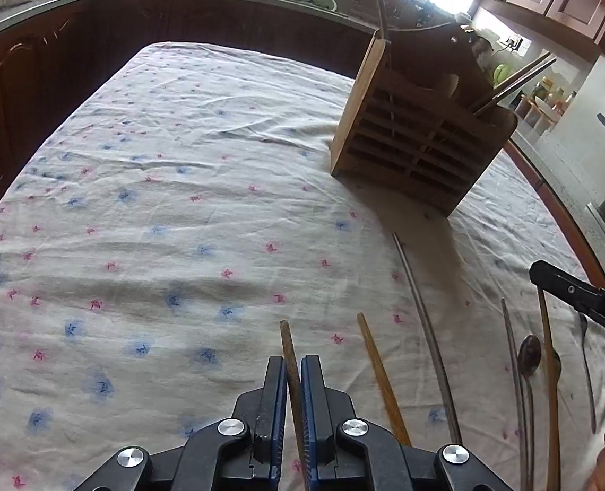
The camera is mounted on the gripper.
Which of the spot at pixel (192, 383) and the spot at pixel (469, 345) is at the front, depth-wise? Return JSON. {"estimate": "spot at pixel (192, 383)"}
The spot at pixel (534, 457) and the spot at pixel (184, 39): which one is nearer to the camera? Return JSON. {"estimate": "spot at pixel (534, 457)"}
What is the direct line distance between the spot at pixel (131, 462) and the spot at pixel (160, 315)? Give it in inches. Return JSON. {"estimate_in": 4.9}
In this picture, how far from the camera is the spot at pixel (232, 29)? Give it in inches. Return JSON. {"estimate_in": 44.6}
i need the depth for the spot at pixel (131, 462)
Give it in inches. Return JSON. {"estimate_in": 2.0}
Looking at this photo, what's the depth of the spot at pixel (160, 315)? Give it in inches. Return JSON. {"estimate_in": 6.5}
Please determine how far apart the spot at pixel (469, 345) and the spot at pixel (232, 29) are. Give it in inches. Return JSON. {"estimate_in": 55.3}
